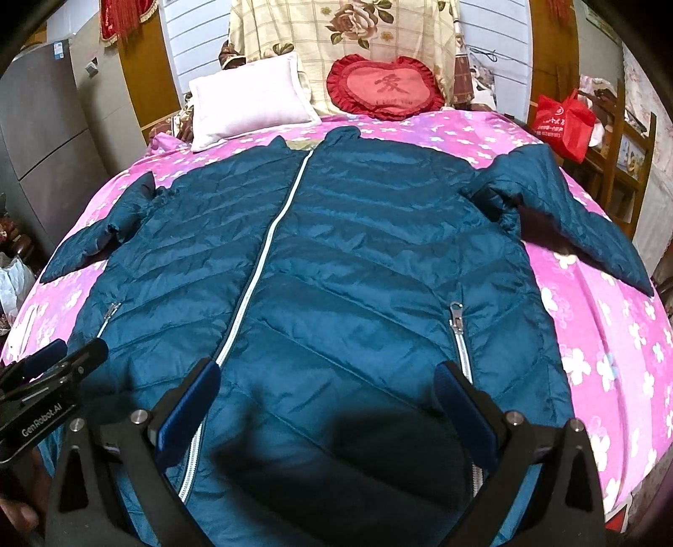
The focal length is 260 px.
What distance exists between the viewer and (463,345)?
0.160 m

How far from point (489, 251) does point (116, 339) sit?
1.218 feet

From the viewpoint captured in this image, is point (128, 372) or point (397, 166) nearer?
point (128, 372)

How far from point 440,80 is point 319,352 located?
1.069 metres

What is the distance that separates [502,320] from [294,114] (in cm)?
80.4

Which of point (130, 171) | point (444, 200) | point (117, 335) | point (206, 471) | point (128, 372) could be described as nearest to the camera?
point (206, 471)

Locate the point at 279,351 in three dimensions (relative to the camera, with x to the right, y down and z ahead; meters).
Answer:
(-0.031, 0.043, 0.167)

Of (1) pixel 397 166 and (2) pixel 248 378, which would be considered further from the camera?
(1) pixel 397 166

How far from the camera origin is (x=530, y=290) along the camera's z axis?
17.8cm

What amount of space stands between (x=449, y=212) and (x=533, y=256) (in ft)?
0.403

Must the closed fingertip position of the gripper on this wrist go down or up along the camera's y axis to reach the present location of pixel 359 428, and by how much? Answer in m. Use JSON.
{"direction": "down", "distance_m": 0.044}

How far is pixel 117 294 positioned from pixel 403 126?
0.778m

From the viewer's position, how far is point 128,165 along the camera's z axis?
1196 mm

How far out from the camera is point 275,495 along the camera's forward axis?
106mm

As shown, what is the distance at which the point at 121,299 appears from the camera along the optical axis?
23.2 centimetres

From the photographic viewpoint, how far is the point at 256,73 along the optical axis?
0.640 meters

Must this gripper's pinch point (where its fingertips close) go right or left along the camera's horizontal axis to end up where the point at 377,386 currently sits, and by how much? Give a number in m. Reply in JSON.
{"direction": "right", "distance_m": 0.031}

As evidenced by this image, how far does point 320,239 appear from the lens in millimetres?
244

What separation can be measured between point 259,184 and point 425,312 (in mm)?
308

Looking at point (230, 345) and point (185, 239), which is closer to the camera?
point (230, 345)

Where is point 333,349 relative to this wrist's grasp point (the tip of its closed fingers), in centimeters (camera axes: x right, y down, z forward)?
(0.5, 0.4, 3.5)

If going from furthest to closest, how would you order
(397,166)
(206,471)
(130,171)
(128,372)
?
(130,171) > (397,166) > (128,372) > (206,471)

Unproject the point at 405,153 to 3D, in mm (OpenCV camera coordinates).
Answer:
(134, -221, 372)

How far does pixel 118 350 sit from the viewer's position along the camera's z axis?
178 mm

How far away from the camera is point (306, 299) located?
0.194 metres

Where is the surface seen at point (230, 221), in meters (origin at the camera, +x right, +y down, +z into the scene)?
(-0.119, -0.082, 0.301)

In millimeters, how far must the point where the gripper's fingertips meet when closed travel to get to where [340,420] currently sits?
41
